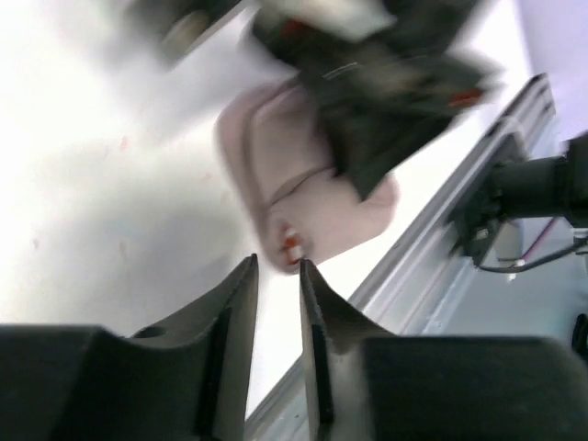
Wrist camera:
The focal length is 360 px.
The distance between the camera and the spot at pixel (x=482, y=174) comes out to 39.1 centimetres.
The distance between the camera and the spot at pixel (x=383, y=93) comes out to 12.1 centimetres.
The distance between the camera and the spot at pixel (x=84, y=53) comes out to 15.4 centimetres.
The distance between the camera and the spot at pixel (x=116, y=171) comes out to 16.1 centimetres.
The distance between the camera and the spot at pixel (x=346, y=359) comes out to 4.2 centimetres.
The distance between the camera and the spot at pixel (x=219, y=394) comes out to 8.2 centimetres.
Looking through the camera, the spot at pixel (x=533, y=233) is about 48.5 centimetres away.
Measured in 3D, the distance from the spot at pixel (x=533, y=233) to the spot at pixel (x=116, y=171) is 52.2 centimetres.
